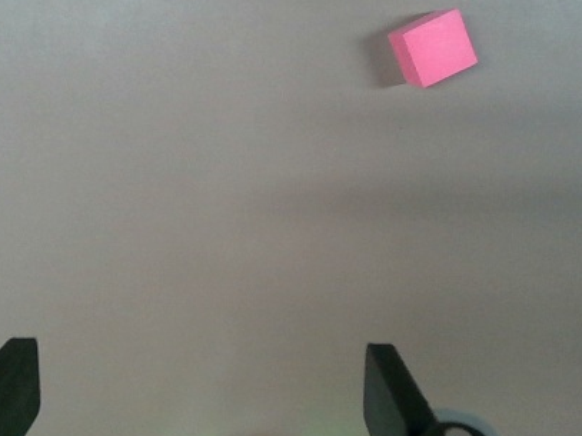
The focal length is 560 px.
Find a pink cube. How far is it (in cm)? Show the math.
Position in the image: (431, 45)
Opposite edges: (400, 62), (467, 33)
Size in the image = √((467 − 400)² + (62 − 33)²) = 73 px
Actual size ≈ 7.0 cm
Depth = focal length × actual size ÷ size in the image = 560 × 7.0 ÷ 73 = 53.7 cm
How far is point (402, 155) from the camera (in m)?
0.638
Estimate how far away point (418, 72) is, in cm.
55.6
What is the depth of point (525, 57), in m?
0.610
